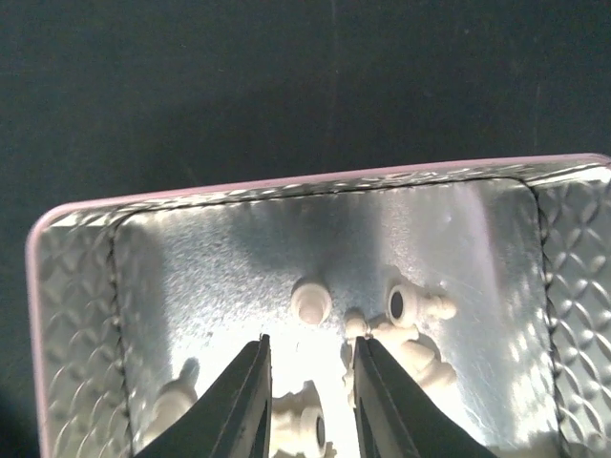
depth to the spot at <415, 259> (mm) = 147
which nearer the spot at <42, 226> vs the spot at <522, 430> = spot at <42, 226>
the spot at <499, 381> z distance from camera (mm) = 146
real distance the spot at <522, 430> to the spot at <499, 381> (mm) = 22
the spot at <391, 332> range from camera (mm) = 141
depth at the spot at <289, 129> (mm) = 151
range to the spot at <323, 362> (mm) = 148
